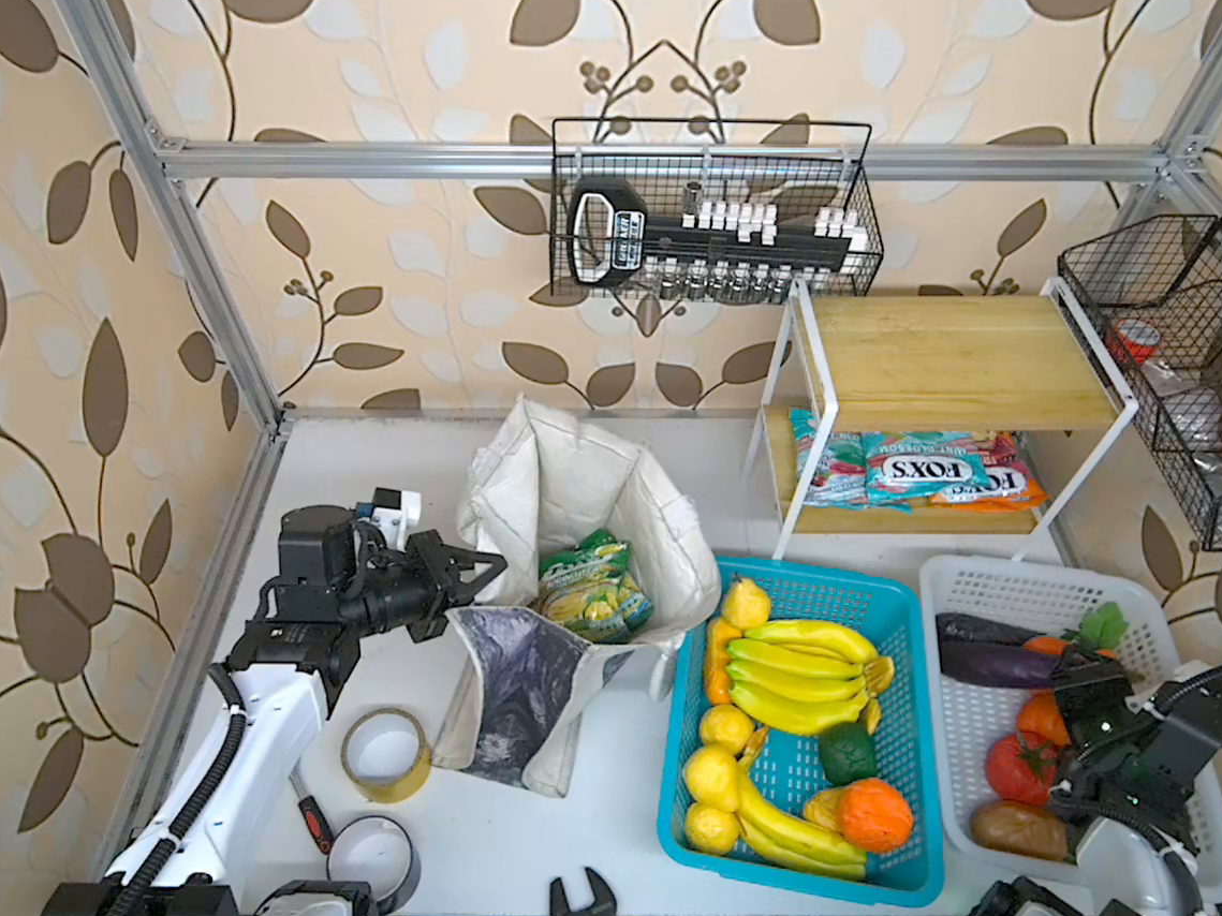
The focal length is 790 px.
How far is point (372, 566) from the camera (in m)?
0.726
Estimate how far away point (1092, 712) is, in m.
0.752
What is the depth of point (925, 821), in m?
0.755
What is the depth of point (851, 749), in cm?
83.0
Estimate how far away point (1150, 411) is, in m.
0.738
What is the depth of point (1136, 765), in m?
0.650
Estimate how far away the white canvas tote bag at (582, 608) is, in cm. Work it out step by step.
True span: about 40.2 cm
Edge pixels: (564, 788), (600, 427)
Apparent span = sqrt((600 - 564)^2 + (788 - 427)^2) = 363 px
Depth = focal length * true span / apparent span = 790 * 40.2 / 363 = 87.5 cm
